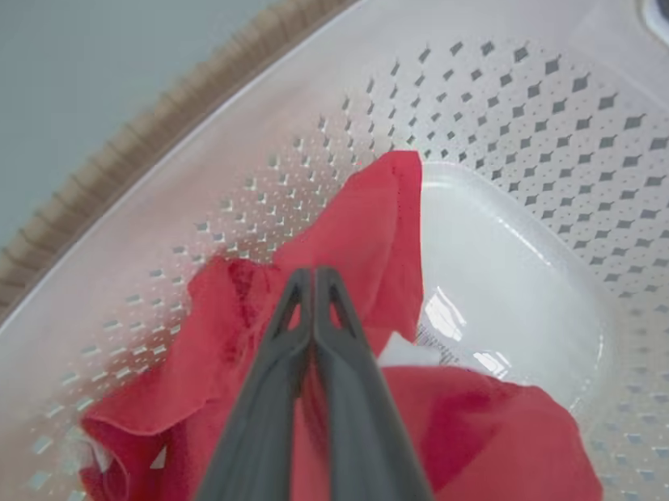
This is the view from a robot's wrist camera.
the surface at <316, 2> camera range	12.9 cm
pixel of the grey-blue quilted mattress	Not found
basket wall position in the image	<600, 159>
